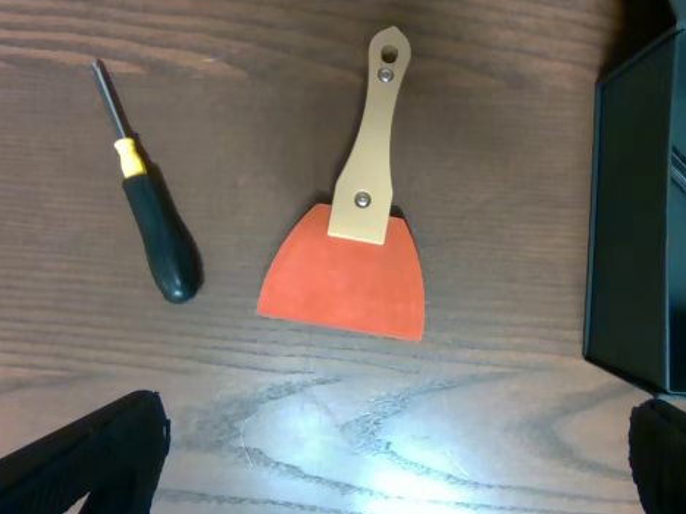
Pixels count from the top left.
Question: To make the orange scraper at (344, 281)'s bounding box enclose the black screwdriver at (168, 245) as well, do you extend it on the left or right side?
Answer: left

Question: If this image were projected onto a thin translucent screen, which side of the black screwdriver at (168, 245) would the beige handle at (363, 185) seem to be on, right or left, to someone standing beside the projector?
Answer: right

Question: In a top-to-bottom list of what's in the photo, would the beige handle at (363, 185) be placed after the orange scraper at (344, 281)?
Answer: no

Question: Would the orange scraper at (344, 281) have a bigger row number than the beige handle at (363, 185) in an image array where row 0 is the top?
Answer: yes

